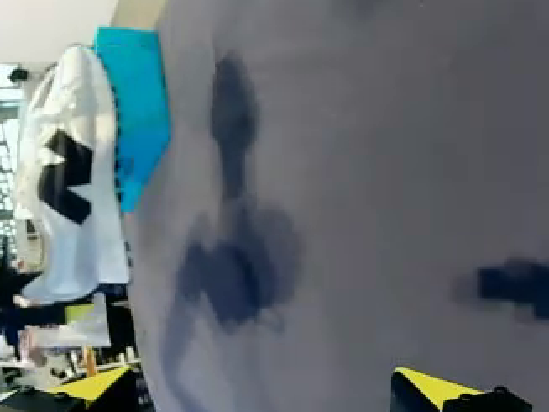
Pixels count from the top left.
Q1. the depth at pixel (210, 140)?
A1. Estimated at 49.7 cm.

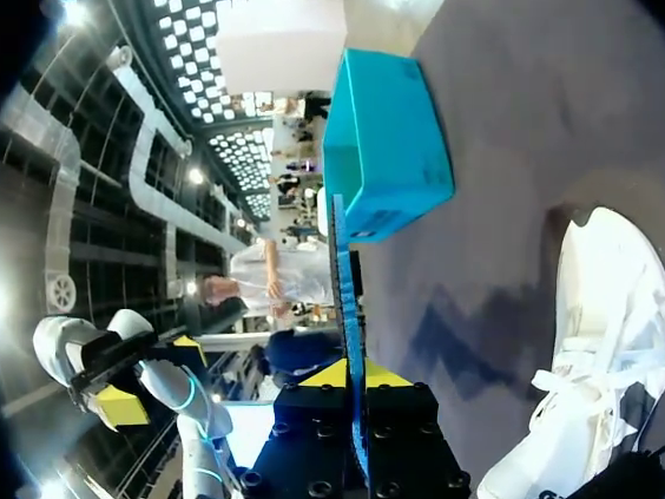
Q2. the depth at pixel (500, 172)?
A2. Estimated at 22.6 cm.

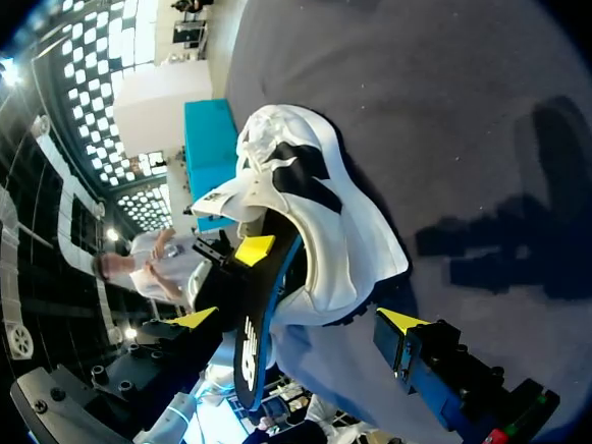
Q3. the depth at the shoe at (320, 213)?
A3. Estimated at 16.3 cm.

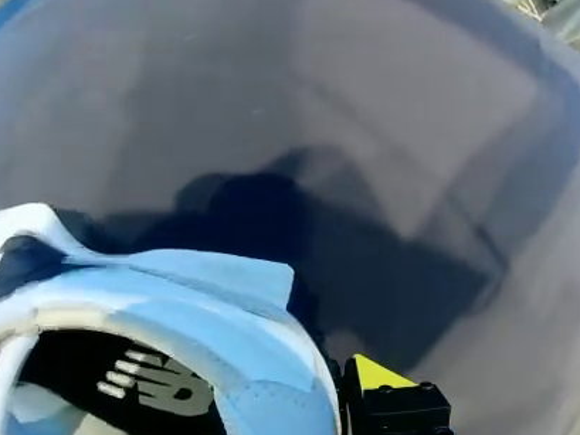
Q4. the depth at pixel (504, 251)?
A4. Estimated at 21.4 cm.

